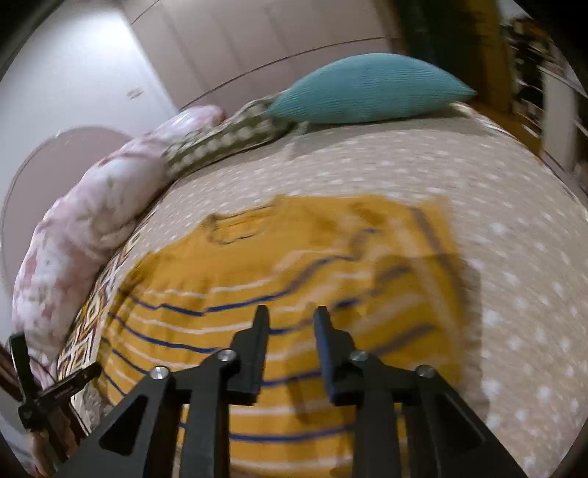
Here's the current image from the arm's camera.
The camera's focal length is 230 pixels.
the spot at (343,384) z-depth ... 0.07 m
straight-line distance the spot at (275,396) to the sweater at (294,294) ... 0.08 m
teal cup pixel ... can't see any teal cup
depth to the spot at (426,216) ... 0.17 m
